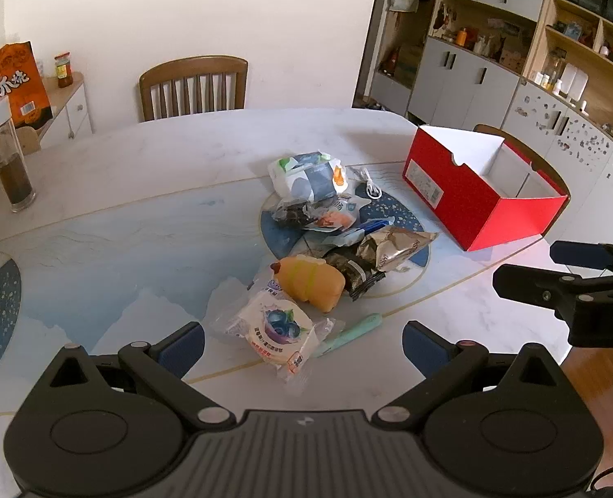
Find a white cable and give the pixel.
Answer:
(370, 182)

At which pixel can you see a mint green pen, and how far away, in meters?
(350, 334), 0.304 meters

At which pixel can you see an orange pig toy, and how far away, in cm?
(311, 281), 29.8 cm

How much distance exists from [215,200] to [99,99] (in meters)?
1.04

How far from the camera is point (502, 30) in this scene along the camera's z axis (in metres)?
1.66

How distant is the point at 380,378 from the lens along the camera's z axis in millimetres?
278

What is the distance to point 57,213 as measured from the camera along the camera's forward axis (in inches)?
14.23

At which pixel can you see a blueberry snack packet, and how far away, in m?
[276,332], 0.256 m

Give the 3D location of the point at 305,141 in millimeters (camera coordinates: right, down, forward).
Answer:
(-2, -219, 598)

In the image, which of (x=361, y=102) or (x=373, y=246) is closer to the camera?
(x=373, y=246)

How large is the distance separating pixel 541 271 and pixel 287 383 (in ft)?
0.74

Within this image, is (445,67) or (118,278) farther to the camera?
(445,67)

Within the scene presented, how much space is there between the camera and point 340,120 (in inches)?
27.94

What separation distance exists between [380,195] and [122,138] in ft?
1.75

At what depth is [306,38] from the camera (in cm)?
114.7

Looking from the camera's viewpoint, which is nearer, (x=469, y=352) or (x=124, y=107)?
(x=469, y=352)

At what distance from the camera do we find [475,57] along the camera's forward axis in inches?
69.84

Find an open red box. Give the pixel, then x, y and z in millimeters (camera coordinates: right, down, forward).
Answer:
(483, 195), at (253, -77, 380)

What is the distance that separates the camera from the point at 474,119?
78.28 inches

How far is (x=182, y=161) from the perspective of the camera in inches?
19.34

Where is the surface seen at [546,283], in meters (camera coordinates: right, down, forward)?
(0.118, 0.017, 0.116)

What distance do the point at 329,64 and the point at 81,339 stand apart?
147.6cm
